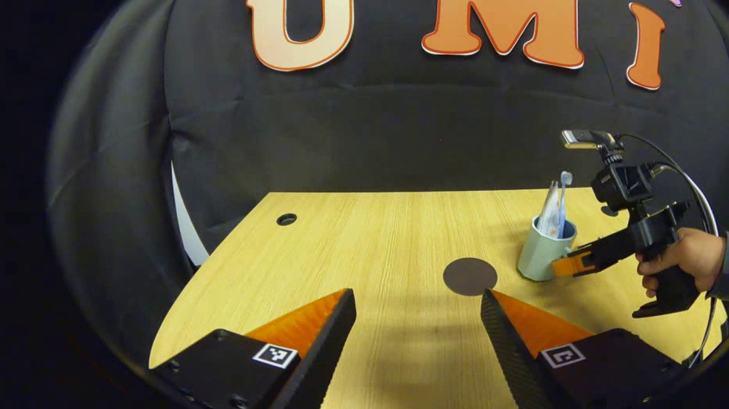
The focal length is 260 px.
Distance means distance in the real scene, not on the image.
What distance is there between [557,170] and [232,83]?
917 millimetres

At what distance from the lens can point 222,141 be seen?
64.3cm

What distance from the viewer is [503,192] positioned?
589mm

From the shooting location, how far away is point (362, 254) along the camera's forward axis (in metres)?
0.501

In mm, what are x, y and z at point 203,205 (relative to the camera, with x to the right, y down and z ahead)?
(-535, 15, 704)

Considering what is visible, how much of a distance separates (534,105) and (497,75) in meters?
0.120

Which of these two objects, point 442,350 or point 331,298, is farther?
point 442,350

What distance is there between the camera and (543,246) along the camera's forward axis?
30.7cm

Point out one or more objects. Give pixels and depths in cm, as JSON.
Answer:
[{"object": "dark coaster", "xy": [470, 275], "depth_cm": 40.3}]

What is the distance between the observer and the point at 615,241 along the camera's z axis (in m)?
0.175

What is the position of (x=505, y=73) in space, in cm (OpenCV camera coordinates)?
(28.3, -31.6, 39.5)

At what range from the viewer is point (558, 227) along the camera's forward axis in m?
0.296

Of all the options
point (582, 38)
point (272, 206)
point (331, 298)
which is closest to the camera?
point (331, 298)

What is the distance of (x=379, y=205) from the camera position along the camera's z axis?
63.9 cm

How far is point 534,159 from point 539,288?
37.5 centimetres

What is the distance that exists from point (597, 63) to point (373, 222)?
71.4 centimetres

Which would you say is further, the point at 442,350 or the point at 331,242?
the point at 331,242

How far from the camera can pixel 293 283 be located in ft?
1.512
